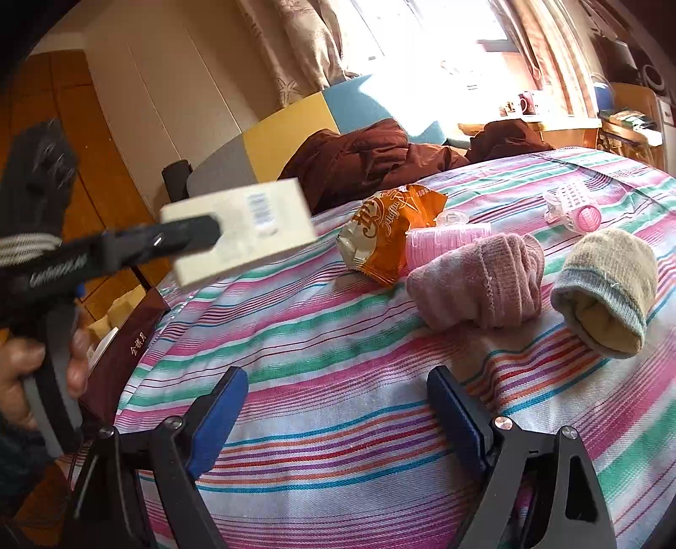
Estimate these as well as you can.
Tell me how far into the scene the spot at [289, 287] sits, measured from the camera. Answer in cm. 26.9 centimeters.
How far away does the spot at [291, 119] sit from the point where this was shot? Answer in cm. 83.7 centimeters.
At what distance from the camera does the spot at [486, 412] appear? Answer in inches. 2.9 inches.
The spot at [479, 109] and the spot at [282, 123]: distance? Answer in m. 0.872 meters.
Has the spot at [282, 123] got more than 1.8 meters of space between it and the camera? No.
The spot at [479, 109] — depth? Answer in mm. 809 millimeters.
